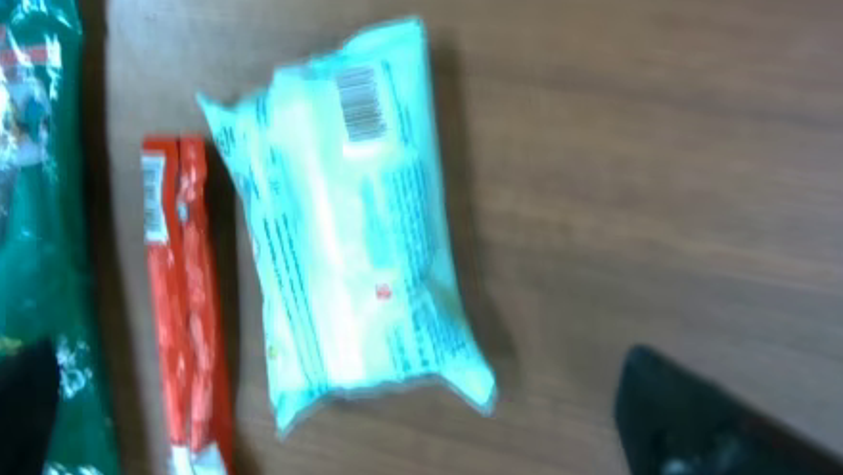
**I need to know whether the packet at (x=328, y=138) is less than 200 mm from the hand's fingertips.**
yes

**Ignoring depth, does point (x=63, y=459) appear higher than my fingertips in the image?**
no

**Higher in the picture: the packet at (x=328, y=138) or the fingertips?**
the packet at (x=328, y=138)

